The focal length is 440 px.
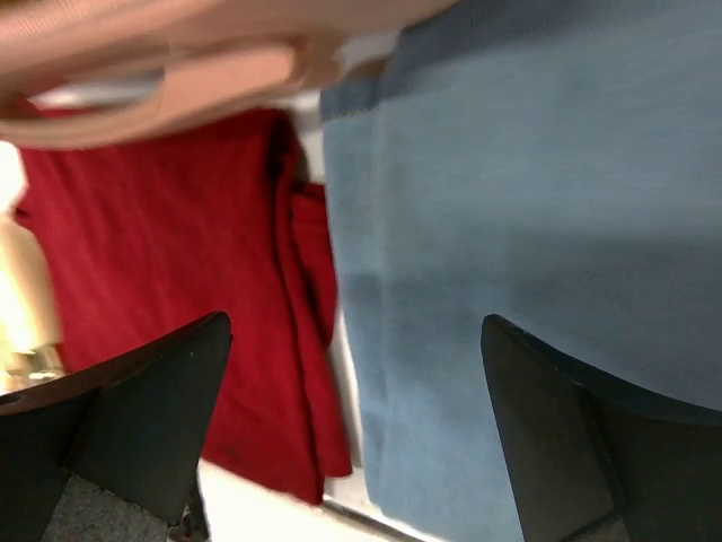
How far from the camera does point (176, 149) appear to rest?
0.718 feet

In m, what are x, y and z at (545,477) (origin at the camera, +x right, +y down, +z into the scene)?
(0.037, 0.045, 0.094)

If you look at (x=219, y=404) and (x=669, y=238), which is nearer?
(x=669, y=238)

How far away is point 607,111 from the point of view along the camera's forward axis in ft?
0.393

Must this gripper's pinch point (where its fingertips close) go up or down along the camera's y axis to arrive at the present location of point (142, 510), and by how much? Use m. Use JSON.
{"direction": "down", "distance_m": 0.033}

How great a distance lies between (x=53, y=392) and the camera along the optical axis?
8.0 cm

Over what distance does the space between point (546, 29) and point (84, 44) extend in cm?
11.6

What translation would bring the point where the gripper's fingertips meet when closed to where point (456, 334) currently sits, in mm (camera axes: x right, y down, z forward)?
(38, 6, 17)

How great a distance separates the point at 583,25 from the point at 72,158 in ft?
0.961

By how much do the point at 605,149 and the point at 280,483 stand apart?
0.243 metres

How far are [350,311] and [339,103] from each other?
0.287 ft

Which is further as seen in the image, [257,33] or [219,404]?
[219,404]

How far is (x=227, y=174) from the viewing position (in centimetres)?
20.6

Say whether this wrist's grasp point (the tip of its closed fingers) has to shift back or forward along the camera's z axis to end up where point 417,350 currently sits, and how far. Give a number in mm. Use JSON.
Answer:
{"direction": "forward", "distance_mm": 28}

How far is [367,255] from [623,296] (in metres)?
0.093

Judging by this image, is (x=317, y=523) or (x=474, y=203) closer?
(x=474, y=203)

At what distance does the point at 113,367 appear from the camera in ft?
0.311

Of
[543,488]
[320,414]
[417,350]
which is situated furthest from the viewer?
[320,414]

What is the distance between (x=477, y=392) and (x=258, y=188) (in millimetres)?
125

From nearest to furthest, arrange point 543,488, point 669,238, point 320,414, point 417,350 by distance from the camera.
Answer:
1. point 543,488
2. point 669,238
3. point 417,350
4. point 320,414

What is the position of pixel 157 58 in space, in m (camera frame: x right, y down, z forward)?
(-0.053, -0.051, 0.108)

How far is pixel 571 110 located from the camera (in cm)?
12.4

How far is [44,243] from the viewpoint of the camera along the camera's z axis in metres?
0.329

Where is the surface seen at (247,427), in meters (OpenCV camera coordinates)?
(-0.071, 0.092, 0.253)

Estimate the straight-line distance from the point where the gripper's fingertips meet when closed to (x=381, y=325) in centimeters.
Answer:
4.1

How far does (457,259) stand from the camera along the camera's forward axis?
0.513ft

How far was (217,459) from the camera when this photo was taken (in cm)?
28.3
